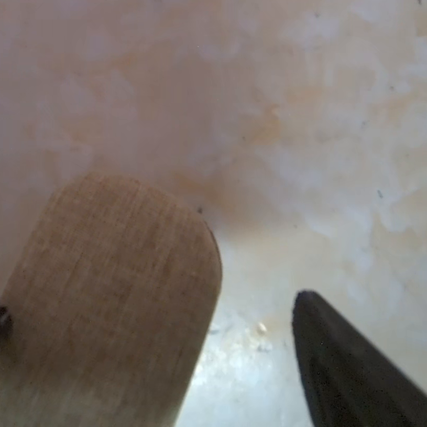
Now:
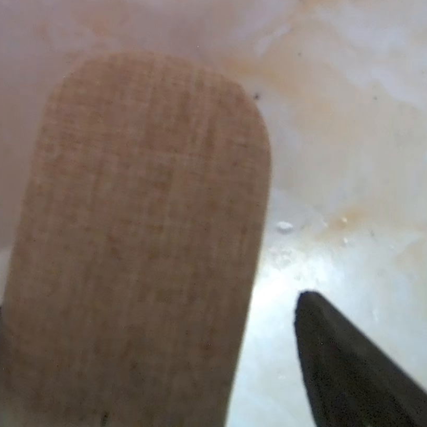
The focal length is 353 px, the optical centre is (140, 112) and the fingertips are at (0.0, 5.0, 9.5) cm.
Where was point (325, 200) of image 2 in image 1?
[248, 309]
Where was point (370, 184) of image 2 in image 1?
[286, 299]
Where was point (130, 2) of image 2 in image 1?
[106, 118]
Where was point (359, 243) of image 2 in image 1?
[273, 351]
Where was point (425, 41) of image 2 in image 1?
[337, 185]
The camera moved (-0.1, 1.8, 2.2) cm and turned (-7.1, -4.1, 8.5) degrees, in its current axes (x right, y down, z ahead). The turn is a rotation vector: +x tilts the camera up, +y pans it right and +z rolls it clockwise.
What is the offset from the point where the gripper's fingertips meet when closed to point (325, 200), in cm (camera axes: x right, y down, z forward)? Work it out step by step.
Same point in image 1: (248, 309)
Lens distortion: small, but non-square pixels can throw off triangulation
Depth by eye ≈ 11.3 cm
Right of the camera = (x − centre x) × depth / focal length = (325 − 140) × 11.3 / 353 = 5.9 cm
Down from the camera = (y − centre y) × depth / focal length = (200 − 112) × 11.3 / 353 = 2.8 cm
From the fingertips = (right, down, depth) − fingertips = (5.9, 2.8, 11.3) − (0.0, 5.0, 9.5) = (5.9, -2.2, 1.8) cm
Between the fingers? no
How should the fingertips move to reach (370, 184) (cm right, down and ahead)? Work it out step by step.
Same point in image 1: (286, 299)
Lens distortion: small, but non-square pixels can throw off triangulation
Depth by eye ≈ 11.2 cm
Right of the camera = (x − centre x) × depth / focal length = (370 − 140) × 11.2 / 353 = 7.3 cm
Down from the camera = (y − centre y) × depth / focal length = (184 − 112) × 11.2 / 353 = 2.3 cm
From the fingertips = (right, down, depth) − fingertips = (7.3, 2.3, 11.2) − (0.0, 5.0, 9.5) = (7.3, -2.7, 1.7) cm
Between the fingers? no
